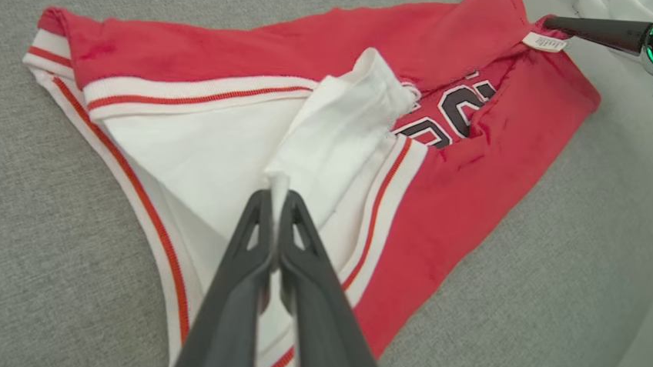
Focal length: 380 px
Tell me the distance from the camera to pixel (604,27). Give it in inches. Leave out the unit. 14.6
Measure pixel (440,168) to pixel (363,277), straight line. Give it in inches. Leave out the unit. 3.4
Pixel (363,277): how much farther than pixel (88,192)? Give it in inches. Leave out the unit. 1.1
Could you check which is nearer to the camera, pixel (440,168) or pixel (610,295)? pixel (440,168)
does pixel (104,199) sit further than 9 inches away from the lens
Answer yes or no. No
